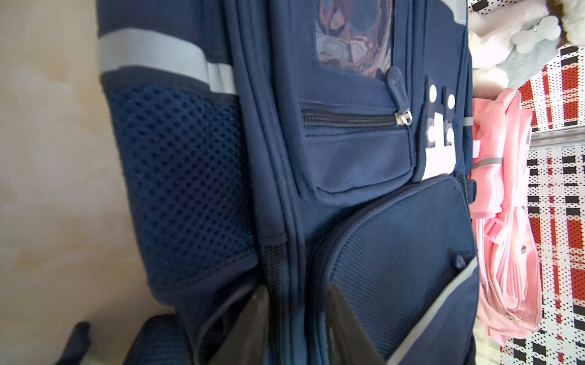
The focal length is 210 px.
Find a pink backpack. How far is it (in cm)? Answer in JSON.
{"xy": [510, 290], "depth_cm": 35.2}
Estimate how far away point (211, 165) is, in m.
0.07
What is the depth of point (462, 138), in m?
0.24
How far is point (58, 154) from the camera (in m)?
0.08
